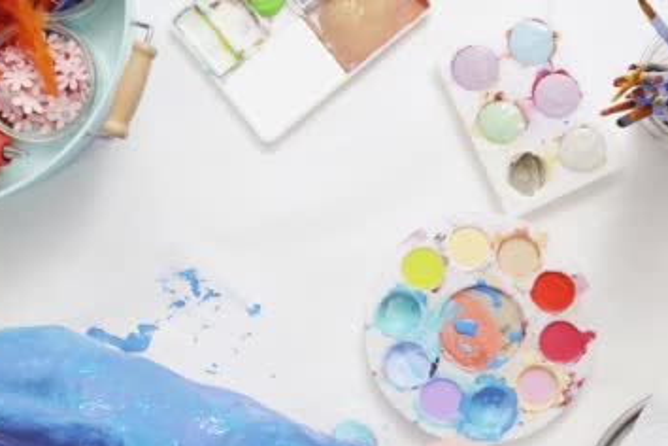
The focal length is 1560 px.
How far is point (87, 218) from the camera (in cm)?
112.6
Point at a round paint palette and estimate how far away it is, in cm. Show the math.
Location: (480, 331)
Edges: (404, 242), (551, 420)
Size in the image = sqrt((551 - 404)^2 + (420 - 242)^2) = 231 px
Actual size: about 16.4 cm
Depth = focal length * actual size / size in the image = 1560 * 16.4 / 231 = 110.8 cm
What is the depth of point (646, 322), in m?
1.12
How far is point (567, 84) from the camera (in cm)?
110.6
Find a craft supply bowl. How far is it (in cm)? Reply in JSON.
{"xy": [36, 135], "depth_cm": 108.4}
